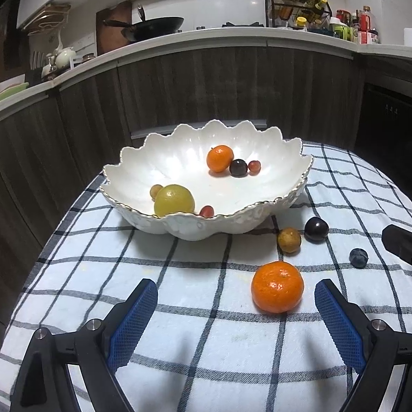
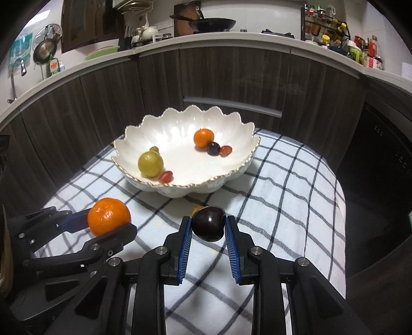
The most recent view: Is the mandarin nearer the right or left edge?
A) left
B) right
A
